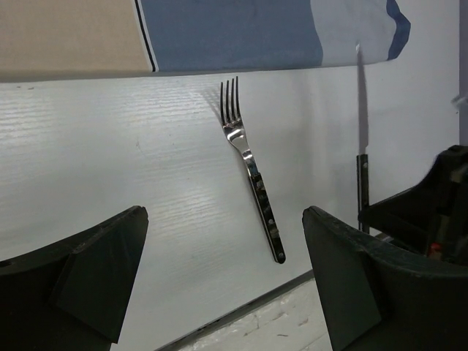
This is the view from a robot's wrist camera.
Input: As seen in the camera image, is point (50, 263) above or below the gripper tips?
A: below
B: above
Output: A
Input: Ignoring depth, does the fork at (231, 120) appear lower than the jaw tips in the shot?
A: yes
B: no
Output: B
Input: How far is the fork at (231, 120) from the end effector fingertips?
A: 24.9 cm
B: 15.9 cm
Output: B
